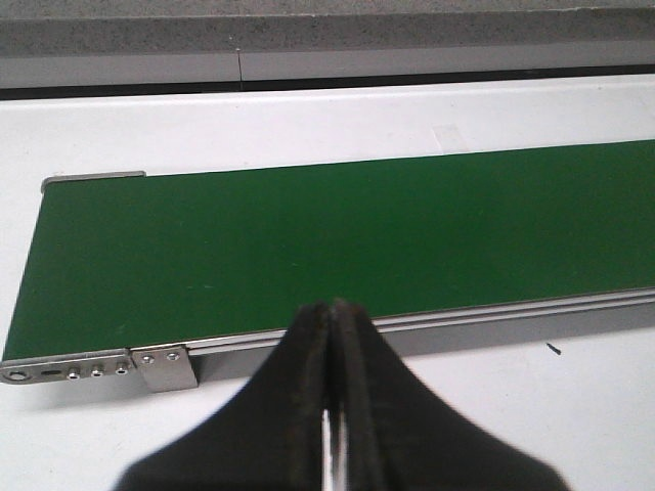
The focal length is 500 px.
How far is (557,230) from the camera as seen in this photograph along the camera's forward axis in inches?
15.70

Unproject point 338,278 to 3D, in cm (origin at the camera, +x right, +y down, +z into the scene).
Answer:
(0.7, 3.9, 36.0)

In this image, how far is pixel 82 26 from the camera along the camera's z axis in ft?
1.623

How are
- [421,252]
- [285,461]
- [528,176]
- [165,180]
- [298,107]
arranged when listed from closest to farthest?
[285,461]
[421,252]
[165,180]
[528,176]
[298,107]

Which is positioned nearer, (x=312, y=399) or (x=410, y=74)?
(x=312, y=399)

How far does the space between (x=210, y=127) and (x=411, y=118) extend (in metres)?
0.226

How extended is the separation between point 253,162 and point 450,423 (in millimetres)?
475

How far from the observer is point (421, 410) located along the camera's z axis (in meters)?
0.068

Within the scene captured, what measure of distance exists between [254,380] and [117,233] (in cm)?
32.6

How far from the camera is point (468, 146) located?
555 millimetres

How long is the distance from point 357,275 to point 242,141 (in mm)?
243

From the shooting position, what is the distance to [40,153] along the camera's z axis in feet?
1.660

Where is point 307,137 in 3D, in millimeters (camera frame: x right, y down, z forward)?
(-23, -95, 549)

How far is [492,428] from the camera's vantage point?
37.2 centimetres

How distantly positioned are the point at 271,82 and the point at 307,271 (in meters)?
0.311

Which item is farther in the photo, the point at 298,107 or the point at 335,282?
the point at 298,107

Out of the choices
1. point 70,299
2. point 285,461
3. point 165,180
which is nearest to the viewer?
point 285,461

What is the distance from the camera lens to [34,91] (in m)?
0.557

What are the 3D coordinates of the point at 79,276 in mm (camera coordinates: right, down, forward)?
(-171, 36, 349)

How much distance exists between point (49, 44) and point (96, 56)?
43 millimetres

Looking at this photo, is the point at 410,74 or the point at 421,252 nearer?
the point at 421,252

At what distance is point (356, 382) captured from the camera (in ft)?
0.255

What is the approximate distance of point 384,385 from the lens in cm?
7.6
